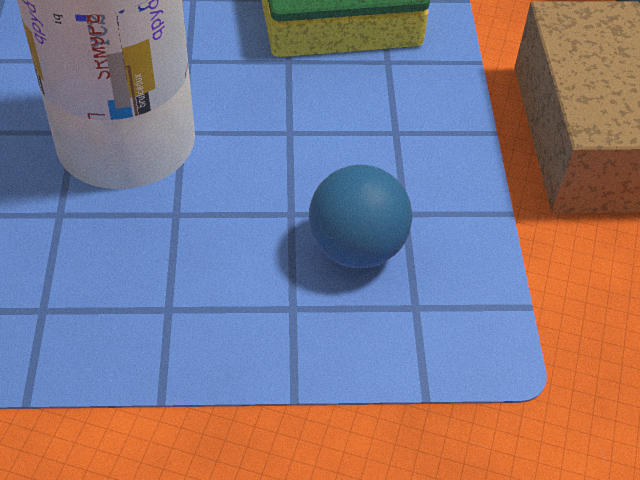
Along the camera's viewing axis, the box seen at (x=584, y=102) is thirty-nine centimetres out.
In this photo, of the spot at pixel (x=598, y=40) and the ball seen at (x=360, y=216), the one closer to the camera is the ball seen at (x=360, y=216).
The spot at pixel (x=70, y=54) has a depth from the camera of thirty-five centimetres.
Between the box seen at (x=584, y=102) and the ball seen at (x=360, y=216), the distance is eleven centimetres.
